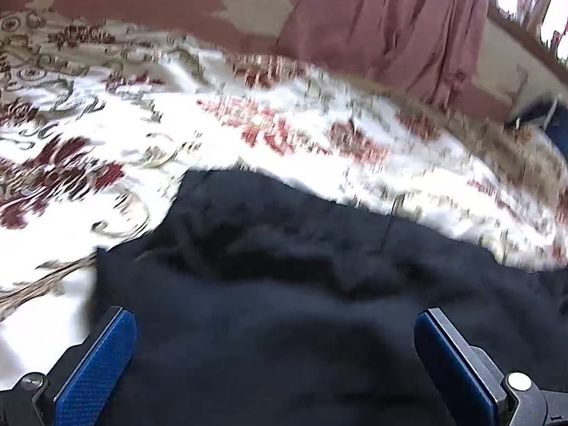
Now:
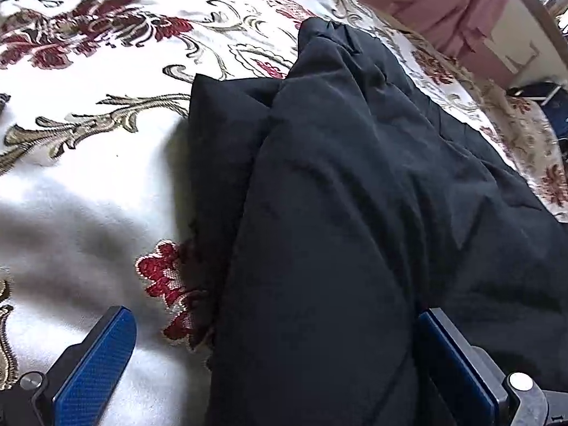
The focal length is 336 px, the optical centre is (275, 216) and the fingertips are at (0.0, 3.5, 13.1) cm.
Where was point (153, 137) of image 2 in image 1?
[74, 298]
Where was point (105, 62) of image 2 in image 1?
[51, 221]
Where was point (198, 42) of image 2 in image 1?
[127, 189]
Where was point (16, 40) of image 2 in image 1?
out of view
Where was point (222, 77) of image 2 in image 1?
[143, 225]
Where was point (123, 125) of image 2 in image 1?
[53, 289]
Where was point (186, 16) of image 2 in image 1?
[125, 157]
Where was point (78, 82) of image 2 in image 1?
[27, 246]
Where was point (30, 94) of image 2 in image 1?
out of view
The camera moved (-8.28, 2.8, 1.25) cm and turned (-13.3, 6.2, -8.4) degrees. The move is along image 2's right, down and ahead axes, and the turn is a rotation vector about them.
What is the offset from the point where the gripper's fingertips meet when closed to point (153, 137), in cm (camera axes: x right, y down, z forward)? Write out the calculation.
Same point in image 1: (74, 298)
Lens distortion: too large to triangulate
Depth ≈ 14.3 cm
Right of the camera ≈ -5.6 cm
Down from the camera ≈ -3.6 cm
From the fingertips = (right, down, depth) − fingertips = (-5.6, -3.6, 14.3) − (0.0, 3.5, 13.1) = (-5.6, -7.1, 1.2) cm
If I closed now, would that point be between the fingertips? no
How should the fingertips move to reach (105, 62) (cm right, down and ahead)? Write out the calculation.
Same point in image 1: (51, 221)
Lens distortion: too large to triangulate
Depth ≈ 17.5 cm
Right of the camera ≈ -10.7 cm
Down from the camera ≈ -9.7 cm
From the fingertips = (right, down, depth) − fingertips = (-10.7, -9.7, 17.5) − (0.0, 3.5, 13.1) = (-10.7, -13.2, 4.4) cm
If I closed now, would that point be between the fingertips? no
